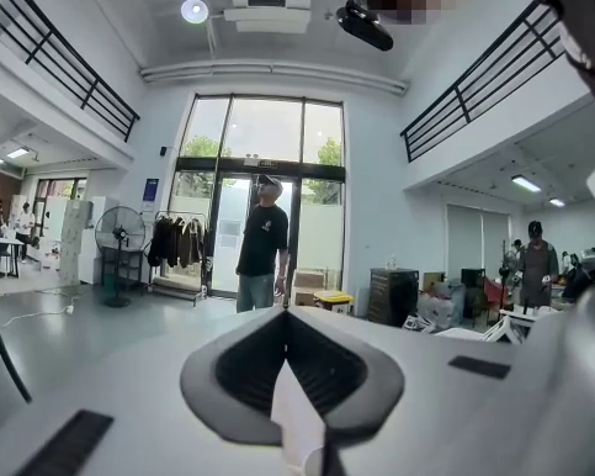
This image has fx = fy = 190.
[INFO] person pixel: (260, 241)
[INFO] camera-to-point (362, 88) distance (metres): 3.31
[INFO] point (349, 80) distance to camera (metres): 3.09
